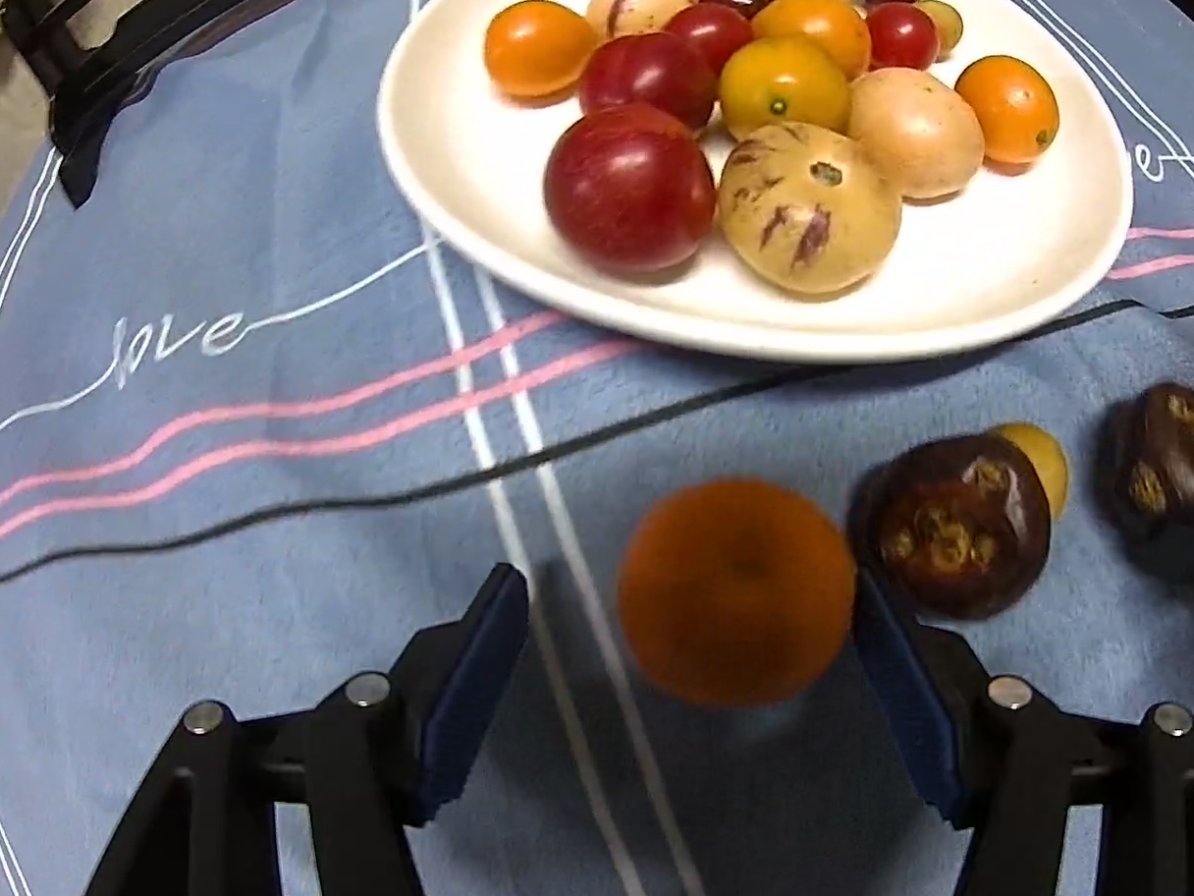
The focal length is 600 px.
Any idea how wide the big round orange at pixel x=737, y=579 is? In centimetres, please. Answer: ~4.3 centimetres
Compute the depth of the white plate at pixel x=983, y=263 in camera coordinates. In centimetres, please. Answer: ~15.8 centimetres
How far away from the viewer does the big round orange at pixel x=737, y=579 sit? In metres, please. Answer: ~0.098 metres
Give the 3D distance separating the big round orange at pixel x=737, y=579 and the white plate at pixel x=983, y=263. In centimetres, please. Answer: ~12.2 centimetres
